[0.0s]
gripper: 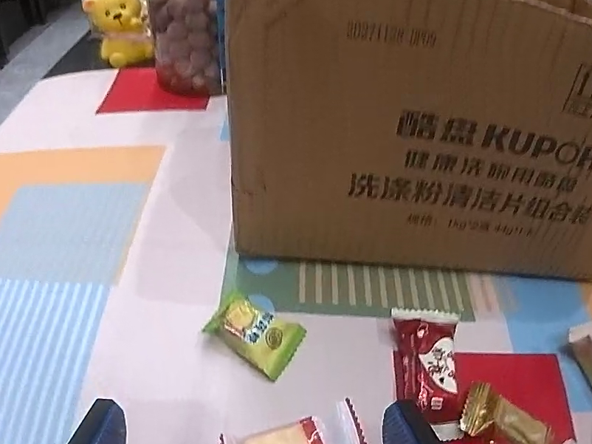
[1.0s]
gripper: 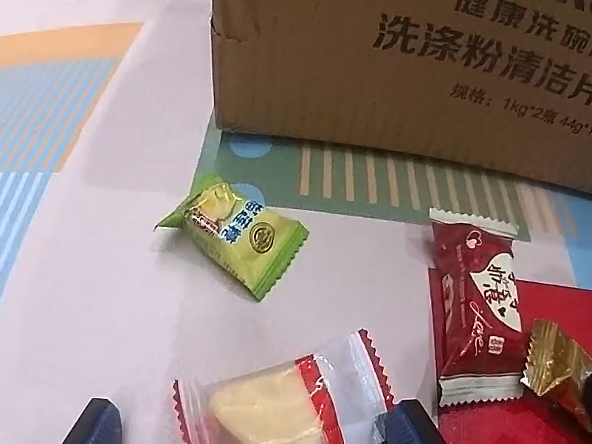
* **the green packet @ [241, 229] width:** 0.9 inches
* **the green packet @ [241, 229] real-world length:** 1.5 inches
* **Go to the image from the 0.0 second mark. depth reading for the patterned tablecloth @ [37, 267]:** 9.6 inches
